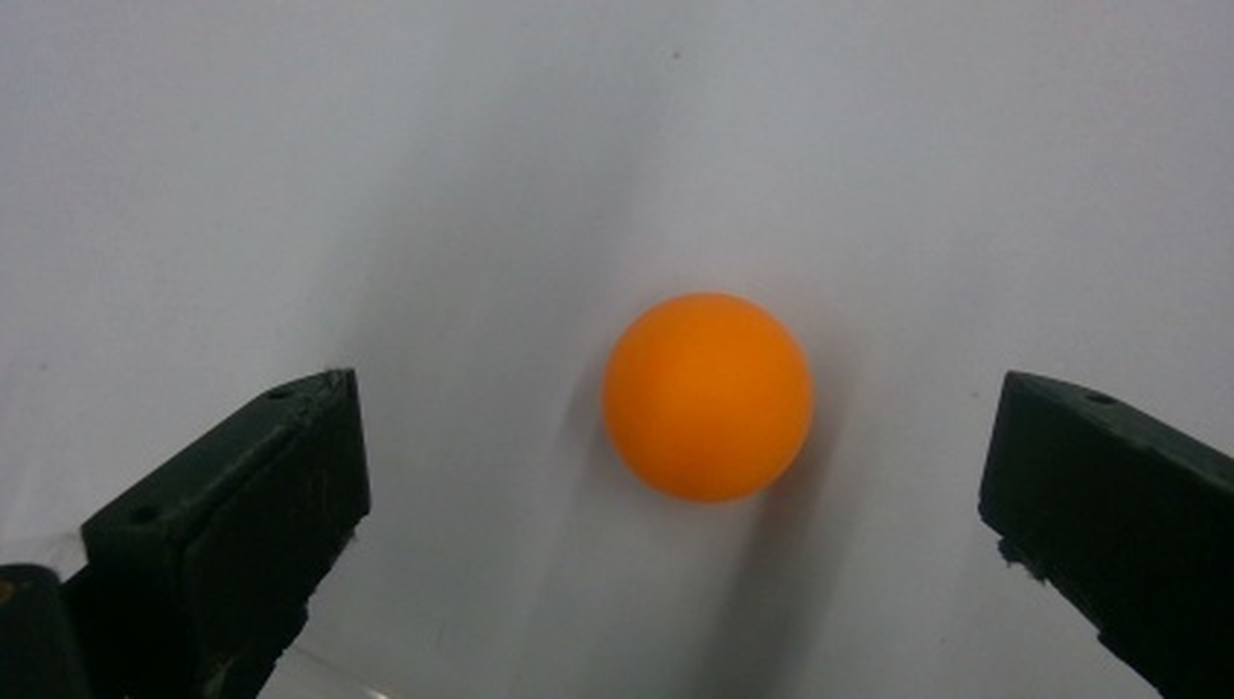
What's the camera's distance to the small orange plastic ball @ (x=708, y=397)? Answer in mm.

106 millimeters

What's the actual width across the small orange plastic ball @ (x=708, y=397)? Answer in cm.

3.8 centimeters

